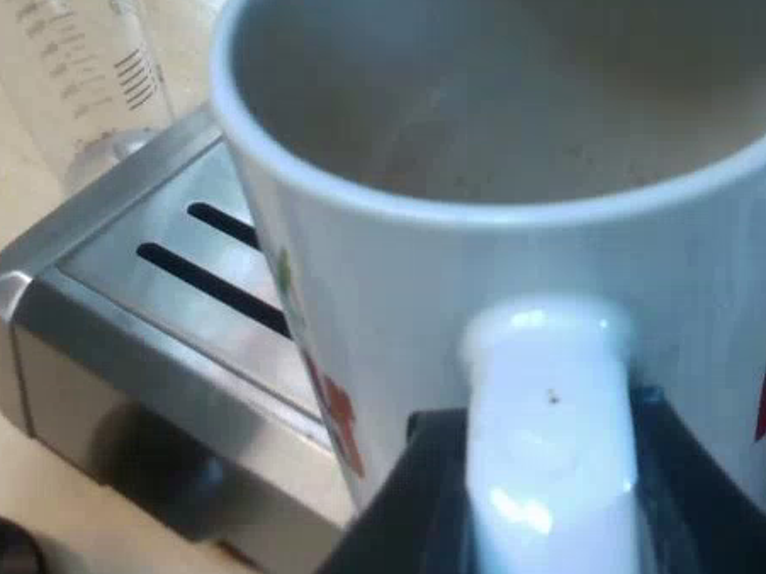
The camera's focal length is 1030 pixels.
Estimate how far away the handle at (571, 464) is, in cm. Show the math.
Physical size: about 1.6 cm
Edges: (465, 469), (636, 462)
Apparent size = sqrt((636 - 465)^2 + (469 - 462)^2) = 171 px
Distance = focal length * physical size / apparent size = 1030 * 1.6 / 171 = 9.6 cm
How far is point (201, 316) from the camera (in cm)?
22.5
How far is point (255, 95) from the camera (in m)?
0.137
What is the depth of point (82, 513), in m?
0.256
